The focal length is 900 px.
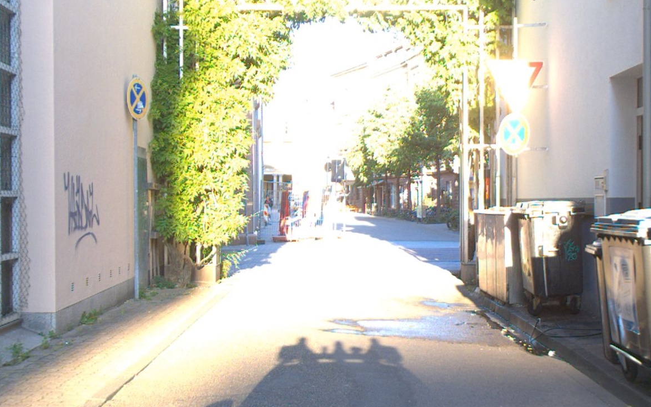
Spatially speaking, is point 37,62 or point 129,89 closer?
point 37,62

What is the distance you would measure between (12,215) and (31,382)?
2.62 metres

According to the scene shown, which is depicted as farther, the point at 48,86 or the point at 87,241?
the point at 87,241

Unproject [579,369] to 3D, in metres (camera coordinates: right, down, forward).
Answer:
(2.38, 1.48, 8.37)

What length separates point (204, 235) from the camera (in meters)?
15.3

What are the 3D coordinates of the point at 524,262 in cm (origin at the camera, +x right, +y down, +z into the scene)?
(270, 76, 1216)

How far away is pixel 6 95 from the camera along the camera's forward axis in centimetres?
938

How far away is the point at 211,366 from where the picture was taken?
26.5ft

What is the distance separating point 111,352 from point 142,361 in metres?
0.65

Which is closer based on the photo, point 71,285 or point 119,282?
point 71,285

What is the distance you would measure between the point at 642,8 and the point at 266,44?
7536 mm

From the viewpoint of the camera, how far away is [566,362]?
8.79 meters

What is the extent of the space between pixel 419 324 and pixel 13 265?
490 cm

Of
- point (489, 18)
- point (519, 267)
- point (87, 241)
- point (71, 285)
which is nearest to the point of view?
point (71, 285)

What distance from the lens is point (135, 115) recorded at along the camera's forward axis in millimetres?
13124

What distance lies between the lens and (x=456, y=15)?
15.7 metres

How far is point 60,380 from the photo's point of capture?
289 inches

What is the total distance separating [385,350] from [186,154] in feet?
22.5

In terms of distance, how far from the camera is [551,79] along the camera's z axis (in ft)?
43.8

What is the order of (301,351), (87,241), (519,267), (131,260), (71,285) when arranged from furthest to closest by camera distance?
1. (131,260)
2. (519,267)
3. (87,241)
4. (71,285)
5. (301,351)

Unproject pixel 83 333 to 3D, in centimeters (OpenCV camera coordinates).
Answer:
(-263, 135, 988)

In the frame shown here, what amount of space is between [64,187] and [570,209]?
5933 mm

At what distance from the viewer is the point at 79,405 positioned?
6.44 metres
